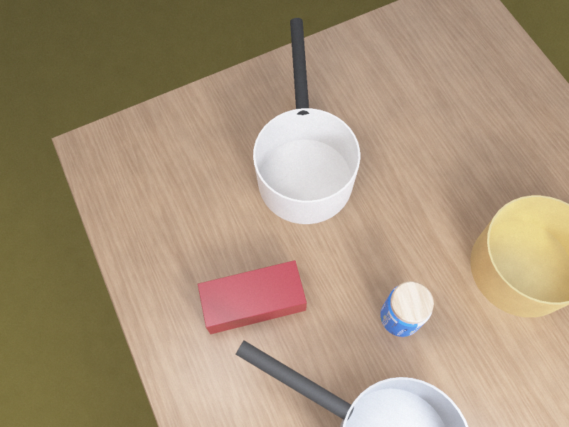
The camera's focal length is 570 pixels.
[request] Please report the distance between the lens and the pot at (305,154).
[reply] 1.002 meters
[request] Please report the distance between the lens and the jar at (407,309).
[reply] 0.793 meters
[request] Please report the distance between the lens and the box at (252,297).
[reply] 0.852 meters
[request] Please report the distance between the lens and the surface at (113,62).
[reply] 2.186 meters
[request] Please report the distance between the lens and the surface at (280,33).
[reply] 2.230 meters
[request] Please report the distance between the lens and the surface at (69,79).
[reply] 2.158 meters
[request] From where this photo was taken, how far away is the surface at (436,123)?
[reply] 1.027 meters
